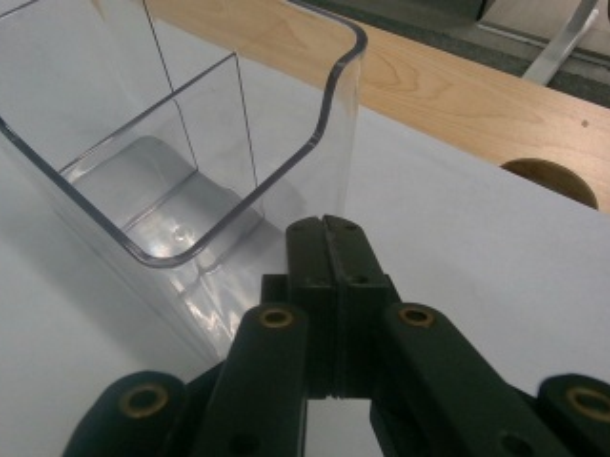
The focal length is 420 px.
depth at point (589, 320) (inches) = 6.1
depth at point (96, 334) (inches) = 5.9
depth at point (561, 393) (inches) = 2.3
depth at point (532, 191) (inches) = 7.4
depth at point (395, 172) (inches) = 7.6
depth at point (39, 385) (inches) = 5.5
